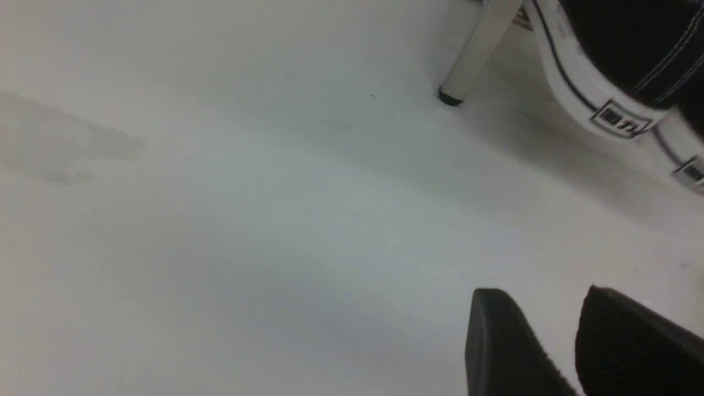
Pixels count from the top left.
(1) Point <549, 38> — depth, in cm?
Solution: 30.2
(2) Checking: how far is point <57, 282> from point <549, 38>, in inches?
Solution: 11.4
